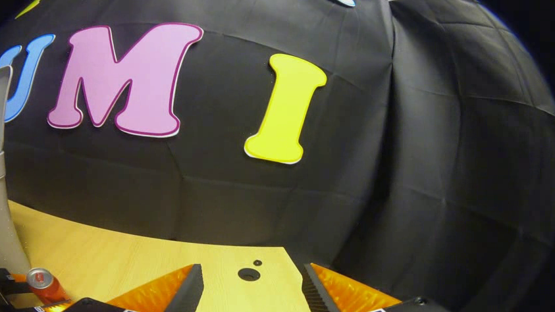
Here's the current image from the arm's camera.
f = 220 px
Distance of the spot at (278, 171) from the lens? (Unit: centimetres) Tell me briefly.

Estimated at 54.5 centimeters.

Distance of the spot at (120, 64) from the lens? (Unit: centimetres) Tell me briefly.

Estimated at 32.0 centimeters.

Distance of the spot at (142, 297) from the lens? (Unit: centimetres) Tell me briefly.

Estimated at 7.0 centimeters.

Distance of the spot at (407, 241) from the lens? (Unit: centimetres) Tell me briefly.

Estimated at 57.6 centimeters.

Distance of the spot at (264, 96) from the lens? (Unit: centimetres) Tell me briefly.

Estimated at 47.9 centimeters.

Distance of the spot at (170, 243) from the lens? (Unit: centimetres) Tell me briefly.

Estimated at 44.8 centimeters.

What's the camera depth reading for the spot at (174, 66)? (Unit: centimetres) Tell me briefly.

37.4 centimeters or so.

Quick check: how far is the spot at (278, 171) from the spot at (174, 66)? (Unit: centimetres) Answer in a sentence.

They're about 38.5 centimeters apart.

